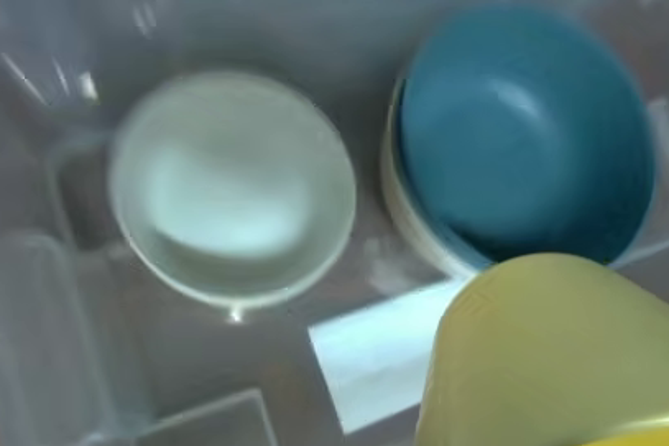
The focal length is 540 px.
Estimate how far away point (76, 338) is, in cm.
22.2
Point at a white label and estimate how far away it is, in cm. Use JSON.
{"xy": [380, 357], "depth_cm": 35.6}
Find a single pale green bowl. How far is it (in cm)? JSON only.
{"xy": [232, 185], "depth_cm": 31.5}
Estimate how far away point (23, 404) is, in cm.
18.1
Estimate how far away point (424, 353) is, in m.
0.37
